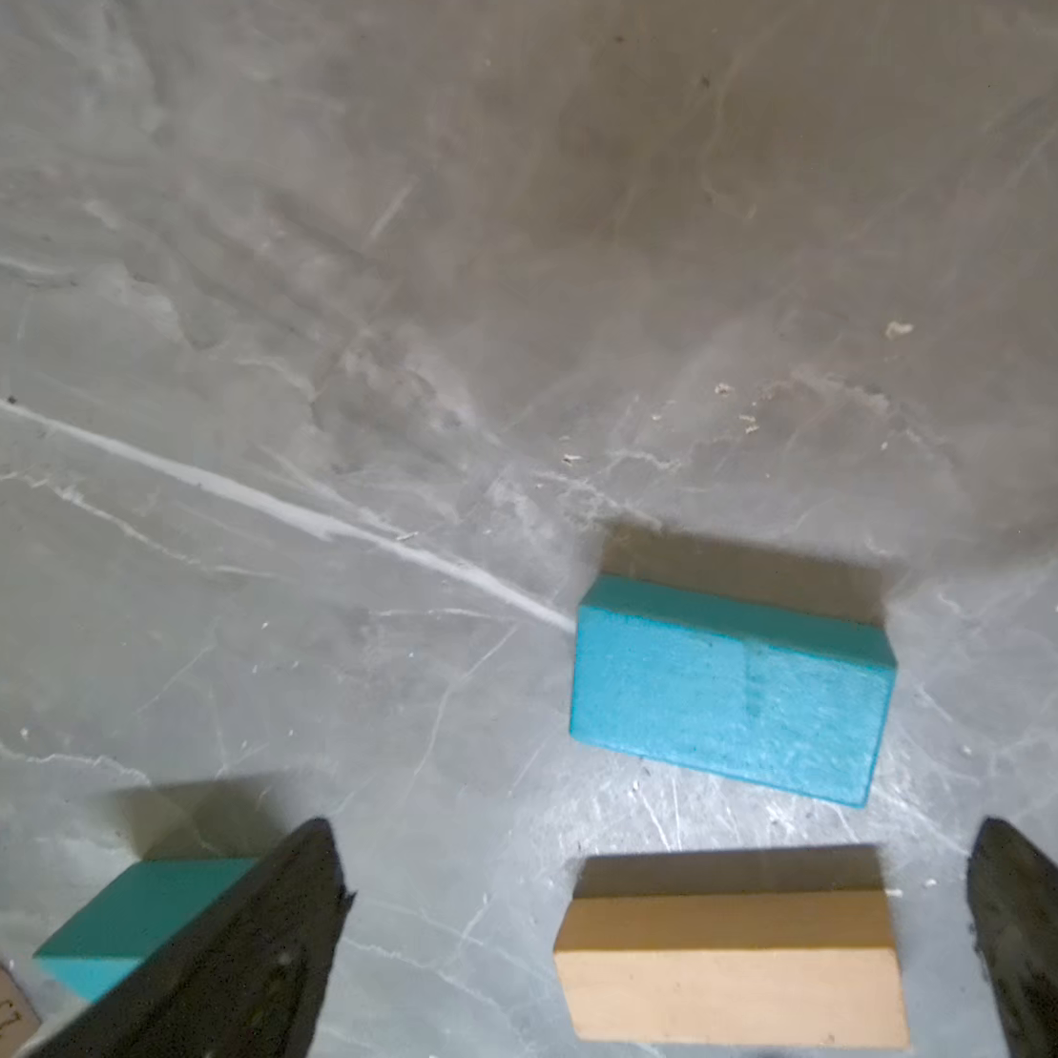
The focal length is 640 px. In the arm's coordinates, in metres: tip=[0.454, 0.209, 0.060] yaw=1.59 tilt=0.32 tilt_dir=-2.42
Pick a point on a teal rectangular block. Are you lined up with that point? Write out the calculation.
Teal rectangular block: at (718, 686)
Going straight down, the gripper lands at: (664, 722)
Error right in the image ≈ 0.010 m
Error up in the image ≈ 0.009 m
Image right, in the arm's axes = (cos(yaw), sin(yaw)) = (cos(1.59), sin(1.59)) = (-0.019, 1.000)
Image up, in the arm's axes = (-sin(yaw), cos(yaw)) = (-1.000, -0.019)
Move = error right × image right + error up × image up = 0.010 × (-0.019, 1.000) + 0.009 × (-1.000, -0.019) = (-0.009, 0.010) m
New position = tip + move = (0.454, 0.209) + (-0.009, 0.010) = (0.445, 0.219) m
Length of the move = √((-0.009)² + 0.010²) = 0.013 m
Lined up (within 0.02 m)? 0.013 < 0.02, so yes
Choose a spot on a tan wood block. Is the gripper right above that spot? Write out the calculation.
Tan wood block: at (674, 968)
Going straight down, the gripper lands at: (664, 722)
Error right in the image ≈ 0.002 m
Error up in the image ≈ -0.058 m
Image right, in the arm's axes = (cos(yaw), sin(yaw)) = (cos(1.59), sin(1.59)) = (-0.019, 1.000)
Image up, in the arm's axes = (-sin(yaw), cos(yaw)) = (-1.000, -0.019)
Move = error right × image right + error up × image up = 0.002 × (-0.019, 1.000) + (-0.058) × (-1.000, -0.019) = (0.058, 0.003) m
New position = tip + move = (0.454, 0.209) + (0.058, 0.003) = (0.512, 0.212) m
Length of the move = √(0.058² + 0.003²) = 0.058 m
Lined up (within 0.02 m)? 0.058 ≥ 0.02, so no
